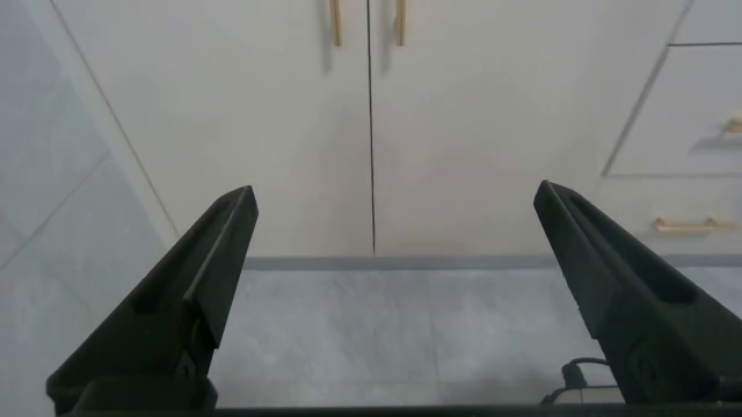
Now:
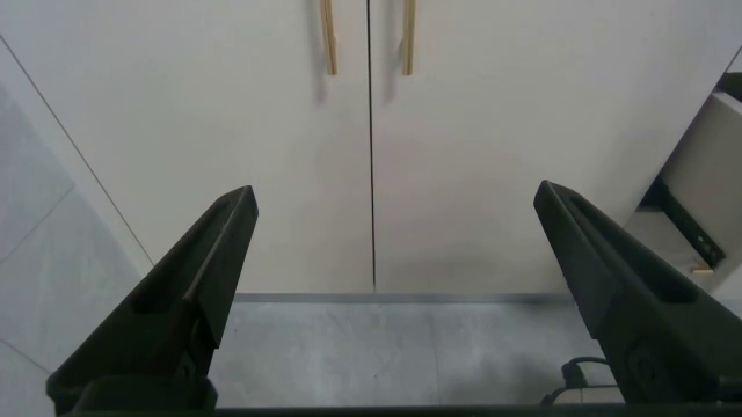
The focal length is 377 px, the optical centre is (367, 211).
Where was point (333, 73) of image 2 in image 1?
[338, 45]
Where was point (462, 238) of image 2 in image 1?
[451, 199]
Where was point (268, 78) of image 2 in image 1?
[283, 50]
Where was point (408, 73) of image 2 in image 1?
[402, 45]
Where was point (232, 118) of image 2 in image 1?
[251, 87]
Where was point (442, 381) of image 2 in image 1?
[436, 335]
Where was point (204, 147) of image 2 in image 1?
[226, 114]
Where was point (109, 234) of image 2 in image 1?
[136, 199]
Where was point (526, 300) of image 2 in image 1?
[514, 266]
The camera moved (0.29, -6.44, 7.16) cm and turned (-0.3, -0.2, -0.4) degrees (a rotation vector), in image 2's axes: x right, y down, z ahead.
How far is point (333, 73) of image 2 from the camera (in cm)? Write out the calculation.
In image 1: (338, 45)
Lens distortion: small
Without the rotation = (338, 45) rotated by (0.3, 0.2, 0.4) degrees = (340, 42)
Parallax in y = 42 − 73 = -31 px
Pixels from centre = 42 − 211 = -169 px
Depth = (focal length × move down − pixels from centre × move ahead) / parallax = (377 × (-6.44) − (-169) × 7.16) / (-31) = (-2427.88 − (-1210.04)) / (-31) = -1217.84 / (-31) = 39.3 cm
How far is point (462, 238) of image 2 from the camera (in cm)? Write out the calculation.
In image 1: (451, 199)
Lens distortion: small
Without the rotation = (451, 199) rotated by (0.3, 0.2, 0.4) degrees = (452, 198)
Parallax in y = 198 − 238 = -40 px
Pixels from centre = 198 − 211 = -13 px
Depth = (focal length × move down − pixels from centre × move ahead) / parallax = (377 × (-6.44) − (-13) × 7.16) / (-40) = (-2427.88 − (-93.08)) / (-40) = -2334.8 / (-40) = 58.4 cm
